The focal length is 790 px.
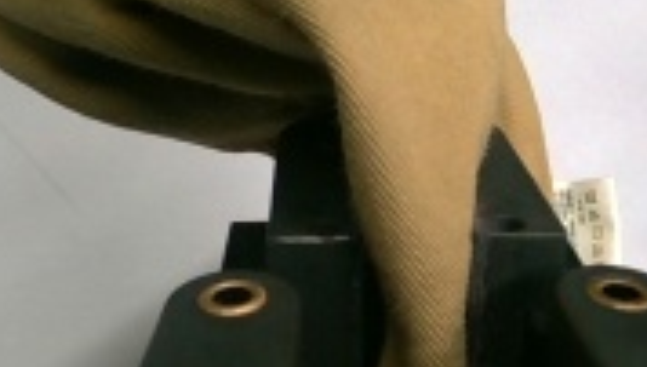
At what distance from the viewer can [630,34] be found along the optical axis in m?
0.41

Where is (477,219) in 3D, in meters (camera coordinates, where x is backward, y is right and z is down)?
(-0.089, 0.018, 0.004)

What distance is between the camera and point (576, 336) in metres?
0.07

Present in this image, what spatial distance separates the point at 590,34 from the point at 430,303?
1.141ft

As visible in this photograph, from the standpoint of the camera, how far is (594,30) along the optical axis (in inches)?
15.75

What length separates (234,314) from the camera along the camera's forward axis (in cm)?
7.5

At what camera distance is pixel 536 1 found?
39.6cm

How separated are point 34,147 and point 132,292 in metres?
0.06

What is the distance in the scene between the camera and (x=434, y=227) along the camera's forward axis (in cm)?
8.3

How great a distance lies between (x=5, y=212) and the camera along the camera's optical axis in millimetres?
255

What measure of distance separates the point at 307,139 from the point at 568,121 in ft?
0.91

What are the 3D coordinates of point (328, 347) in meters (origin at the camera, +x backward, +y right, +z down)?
(-0.086, 0.001, 0.018)

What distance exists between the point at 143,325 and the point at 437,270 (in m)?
0.19

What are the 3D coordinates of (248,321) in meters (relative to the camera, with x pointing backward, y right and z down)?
(-0.074, -0.007, 0.013)

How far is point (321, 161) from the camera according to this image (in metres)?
0.10

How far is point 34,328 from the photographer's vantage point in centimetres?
24.0

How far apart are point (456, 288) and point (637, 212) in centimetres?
29.2
